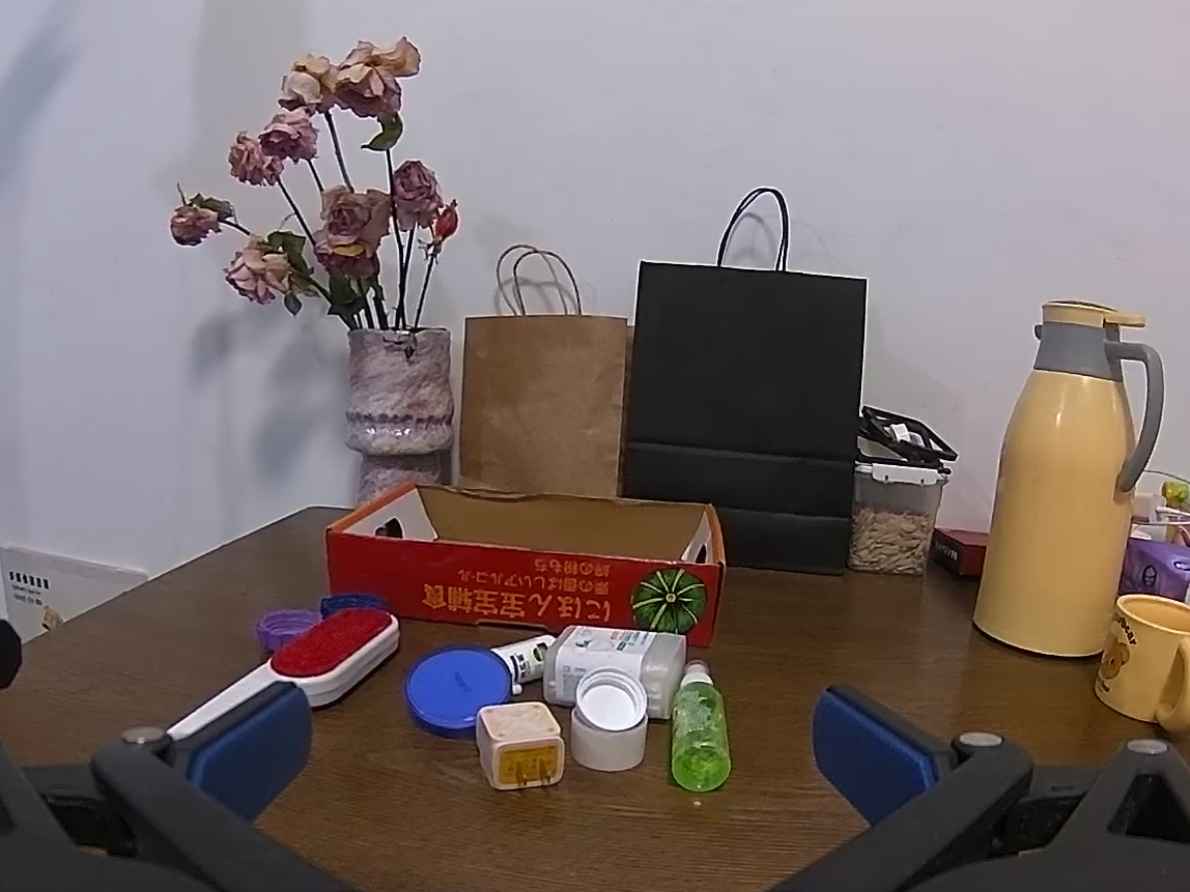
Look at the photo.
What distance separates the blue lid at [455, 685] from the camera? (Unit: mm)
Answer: 461
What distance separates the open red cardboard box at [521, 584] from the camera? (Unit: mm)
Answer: 609
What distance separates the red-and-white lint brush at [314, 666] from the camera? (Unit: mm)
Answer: 469
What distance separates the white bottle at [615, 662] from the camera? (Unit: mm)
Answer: 475
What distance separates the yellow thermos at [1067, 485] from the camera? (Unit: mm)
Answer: 554
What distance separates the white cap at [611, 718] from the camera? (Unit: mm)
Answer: 423
